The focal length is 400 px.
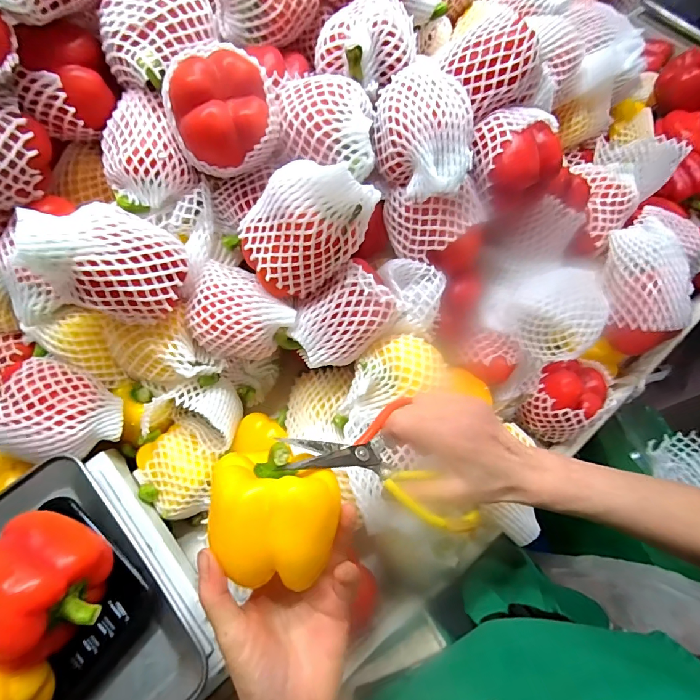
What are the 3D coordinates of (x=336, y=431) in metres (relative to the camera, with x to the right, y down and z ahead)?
(-0.015, 0.086, 0.423)

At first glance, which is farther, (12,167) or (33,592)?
(12,167)

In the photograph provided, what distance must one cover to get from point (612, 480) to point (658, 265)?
261 millimetres

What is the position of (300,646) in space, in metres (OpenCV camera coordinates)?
(-0.033, 0.194, 0.262)

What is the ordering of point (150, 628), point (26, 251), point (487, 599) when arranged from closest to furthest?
point (26, 251) → point (150, 628) → point (487, 599)

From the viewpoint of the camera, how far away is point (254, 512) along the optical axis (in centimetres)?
24.5

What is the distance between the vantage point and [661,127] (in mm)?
695

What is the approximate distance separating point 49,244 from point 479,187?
38.5 centimetres

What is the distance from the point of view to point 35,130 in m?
0.34

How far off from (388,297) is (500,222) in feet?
0.55

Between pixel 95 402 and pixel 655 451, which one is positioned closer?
pixel 95 402

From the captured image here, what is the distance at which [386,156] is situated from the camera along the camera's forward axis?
0.38 m

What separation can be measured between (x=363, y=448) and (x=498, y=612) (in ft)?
0.69

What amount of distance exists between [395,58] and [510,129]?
0.12 meters

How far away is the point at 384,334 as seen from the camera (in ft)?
1.36

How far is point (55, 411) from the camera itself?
1.230ft

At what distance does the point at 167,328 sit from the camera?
0.39m

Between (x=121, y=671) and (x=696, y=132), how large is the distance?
1026 millimetres

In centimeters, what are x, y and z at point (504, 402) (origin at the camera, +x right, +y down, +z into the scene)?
(16.8, 5.7, 43.7)

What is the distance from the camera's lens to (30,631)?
0.26 m

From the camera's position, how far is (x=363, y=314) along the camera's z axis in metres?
0.38

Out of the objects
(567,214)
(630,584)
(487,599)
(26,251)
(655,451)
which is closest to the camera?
(26,251)
